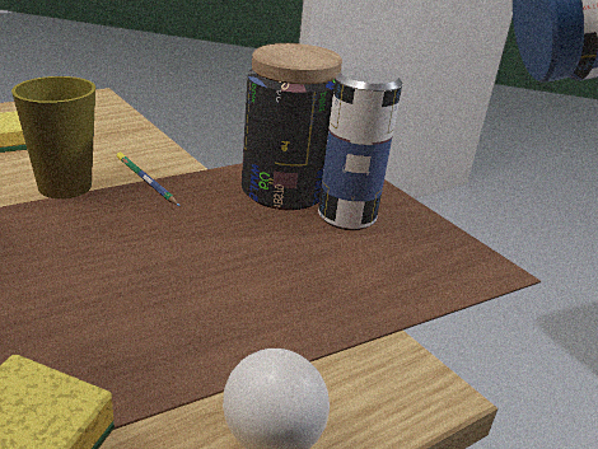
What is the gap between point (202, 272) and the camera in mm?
458

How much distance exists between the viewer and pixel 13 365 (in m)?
0.317

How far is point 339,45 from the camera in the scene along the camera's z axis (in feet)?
5.433

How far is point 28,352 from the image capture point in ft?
1.192

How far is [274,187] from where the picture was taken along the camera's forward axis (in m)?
0.538

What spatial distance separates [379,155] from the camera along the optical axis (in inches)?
19.69

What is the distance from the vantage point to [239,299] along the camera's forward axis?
435mm
